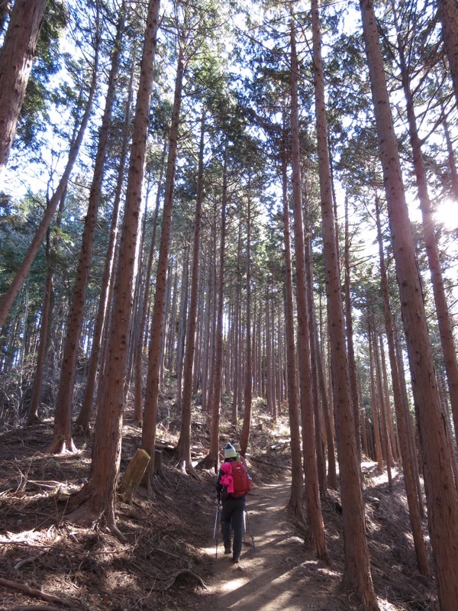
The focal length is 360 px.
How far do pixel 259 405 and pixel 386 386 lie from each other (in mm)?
9780

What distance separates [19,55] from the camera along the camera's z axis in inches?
144

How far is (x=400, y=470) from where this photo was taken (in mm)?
26000

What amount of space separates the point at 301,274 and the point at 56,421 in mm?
6954

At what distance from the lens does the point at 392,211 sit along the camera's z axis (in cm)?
540

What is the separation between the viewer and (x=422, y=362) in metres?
4.75

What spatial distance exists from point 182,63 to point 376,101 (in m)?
7.60

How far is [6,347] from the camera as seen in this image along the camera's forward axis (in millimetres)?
22688

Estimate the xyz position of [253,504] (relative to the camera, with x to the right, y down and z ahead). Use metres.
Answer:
(0.73, 5.86, 10.72)

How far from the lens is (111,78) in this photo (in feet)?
35.2

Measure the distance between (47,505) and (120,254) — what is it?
3890 mm

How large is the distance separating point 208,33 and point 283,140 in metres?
3.64

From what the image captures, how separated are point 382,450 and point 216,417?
22432 millimetres

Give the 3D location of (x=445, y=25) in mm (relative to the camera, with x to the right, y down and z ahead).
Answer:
(2962, -3829, 4977)

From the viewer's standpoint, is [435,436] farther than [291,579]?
No

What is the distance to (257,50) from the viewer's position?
33.8ft

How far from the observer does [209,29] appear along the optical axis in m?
8.86

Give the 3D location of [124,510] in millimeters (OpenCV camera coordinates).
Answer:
(-1668, 3281, 5820)

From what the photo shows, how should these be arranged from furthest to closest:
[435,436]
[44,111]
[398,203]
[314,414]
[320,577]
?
[314,414] → [44,111] → [320,577] → [398,203] → [435,436]

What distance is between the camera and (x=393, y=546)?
12664 mm

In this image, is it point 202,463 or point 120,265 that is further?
point 202,463

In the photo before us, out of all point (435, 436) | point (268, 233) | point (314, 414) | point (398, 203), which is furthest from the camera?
point (268, 233)

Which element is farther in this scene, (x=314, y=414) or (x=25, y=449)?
(x=314, y=414)
